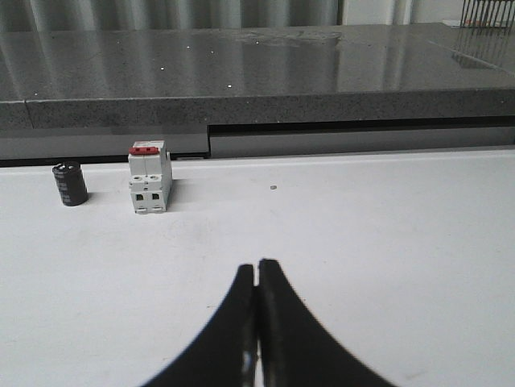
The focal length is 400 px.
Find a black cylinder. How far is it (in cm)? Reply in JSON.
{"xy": [67, 172], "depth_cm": 45.8}
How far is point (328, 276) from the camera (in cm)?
36.8
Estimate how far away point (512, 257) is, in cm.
38.7
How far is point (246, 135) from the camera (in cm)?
58.3
